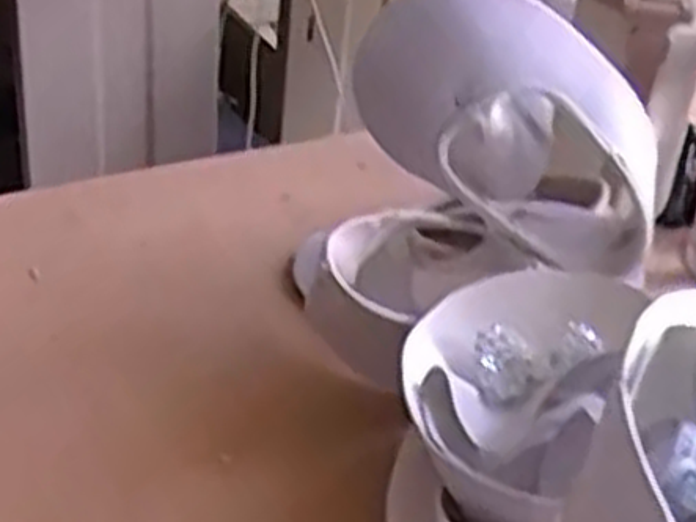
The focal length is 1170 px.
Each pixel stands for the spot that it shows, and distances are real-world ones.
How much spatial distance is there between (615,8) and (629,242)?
0.143 m

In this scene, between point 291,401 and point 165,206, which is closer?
point 291,401

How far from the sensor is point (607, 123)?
22.50 inches

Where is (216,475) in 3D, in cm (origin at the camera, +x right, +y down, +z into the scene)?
(-6.1, 9.9, 54.1)

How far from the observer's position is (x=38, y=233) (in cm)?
65.0

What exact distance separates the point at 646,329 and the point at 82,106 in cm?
135.9

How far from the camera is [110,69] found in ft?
5.385

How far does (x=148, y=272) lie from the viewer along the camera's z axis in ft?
2.120

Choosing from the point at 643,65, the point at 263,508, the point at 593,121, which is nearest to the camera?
the point at 263,508

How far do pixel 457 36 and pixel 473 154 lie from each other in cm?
6.0

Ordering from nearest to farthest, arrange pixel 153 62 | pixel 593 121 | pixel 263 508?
pixel 263 508, pixel 593 121, pixel 153 62

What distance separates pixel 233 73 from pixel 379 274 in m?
1.360

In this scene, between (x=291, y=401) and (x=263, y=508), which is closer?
(x=263, y=508)

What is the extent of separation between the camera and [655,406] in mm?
427

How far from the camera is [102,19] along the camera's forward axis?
1580mm

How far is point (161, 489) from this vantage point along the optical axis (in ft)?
1.763

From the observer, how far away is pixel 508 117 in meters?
0.585

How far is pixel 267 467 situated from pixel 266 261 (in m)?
0.161

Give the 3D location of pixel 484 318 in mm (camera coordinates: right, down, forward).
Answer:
(62, 26, 535)

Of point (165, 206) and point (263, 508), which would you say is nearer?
point (263, 508)

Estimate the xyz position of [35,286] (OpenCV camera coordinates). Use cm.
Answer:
(-16.6, 1.4, 61.8)

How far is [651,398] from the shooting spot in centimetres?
42.7

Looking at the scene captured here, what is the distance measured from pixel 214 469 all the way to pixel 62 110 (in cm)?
121.1
